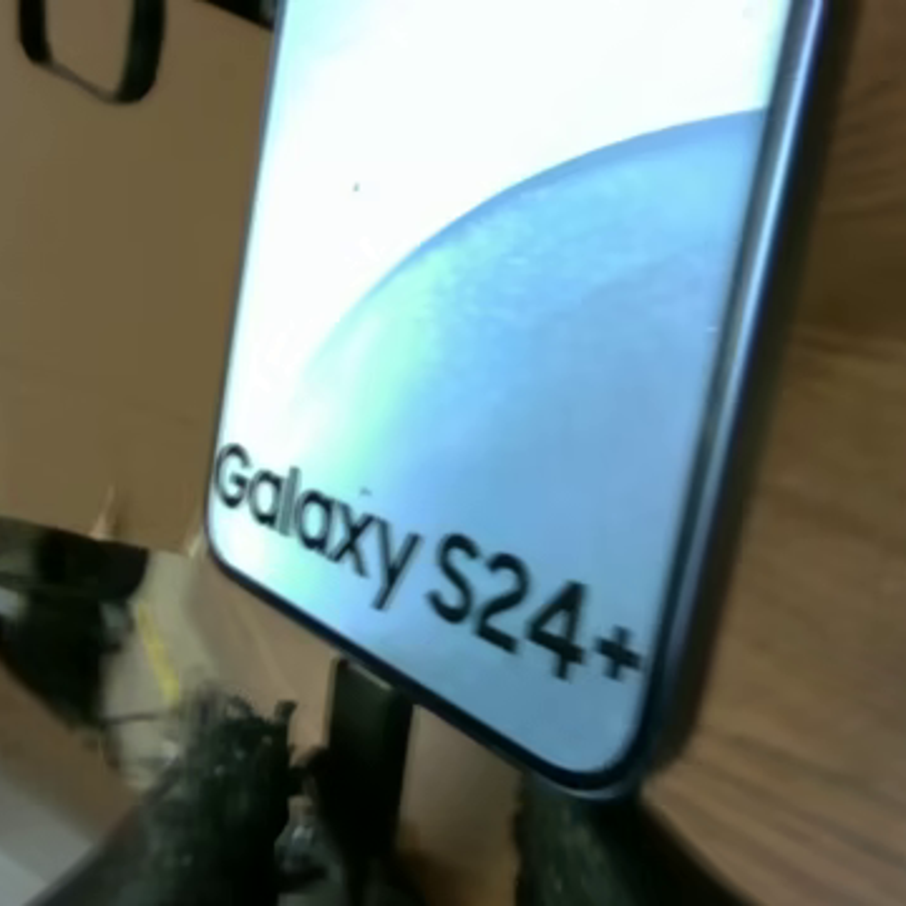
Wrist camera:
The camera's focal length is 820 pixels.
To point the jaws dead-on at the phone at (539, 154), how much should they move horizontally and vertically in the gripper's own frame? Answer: right by 0.5 in, then up by 2.5 in
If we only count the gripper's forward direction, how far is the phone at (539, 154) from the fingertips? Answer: about 0.3 in
